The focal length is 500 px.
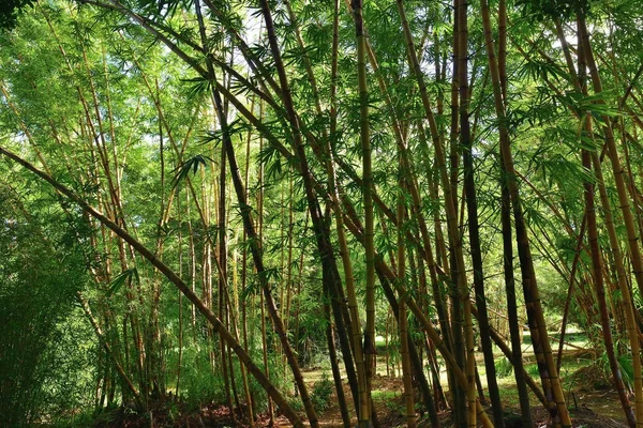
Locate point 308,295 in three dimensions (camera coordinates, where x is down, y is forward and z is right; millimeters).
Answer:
(1380, 8430, -225)

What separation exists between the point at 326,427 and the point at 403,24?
4.66m

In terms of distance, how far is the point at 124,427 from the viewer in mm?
5398

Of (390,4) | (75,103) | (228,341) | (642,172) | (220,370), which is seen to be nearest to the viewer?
(228,341)

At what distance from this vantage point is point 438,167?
2.10 metres

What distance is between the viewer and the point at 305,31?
3260mm

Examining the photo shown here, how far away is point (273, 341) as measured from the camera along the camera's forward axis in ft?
25.0

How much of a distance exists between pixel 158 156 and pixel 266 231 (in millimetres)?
1888

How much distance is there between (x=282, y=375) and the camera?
6797 millimetres

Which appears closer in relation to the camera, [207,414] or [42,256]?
[42,256]

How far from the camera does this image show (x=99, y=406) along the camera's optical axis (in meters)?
5.69

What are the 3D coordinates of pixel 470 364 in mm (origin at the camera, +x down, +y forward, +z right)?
(610, 2029, 606)

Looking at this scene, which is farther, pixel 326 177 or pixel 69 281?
pixel 69 281

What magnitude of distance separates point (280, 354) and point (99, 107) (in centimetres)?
403

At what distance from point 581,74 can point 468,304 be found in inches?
44.8

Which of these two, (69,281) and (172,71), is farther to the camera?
(172,71)

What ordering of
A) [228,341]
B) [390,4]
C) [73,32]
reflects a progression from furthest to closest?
[73,32]
[390,4]
[228,341]

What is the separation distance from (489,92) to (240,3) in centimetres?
155

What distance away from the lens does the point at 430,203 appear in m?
2.41

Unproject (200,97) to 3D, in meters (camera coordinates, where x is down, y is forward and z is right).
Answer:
(-1.09, 4.68, -1.13)

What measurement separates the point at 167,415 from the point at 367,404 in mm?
4250

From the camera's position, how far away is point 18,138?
668cm

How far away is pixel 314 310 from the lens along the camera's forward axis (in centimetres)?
1017
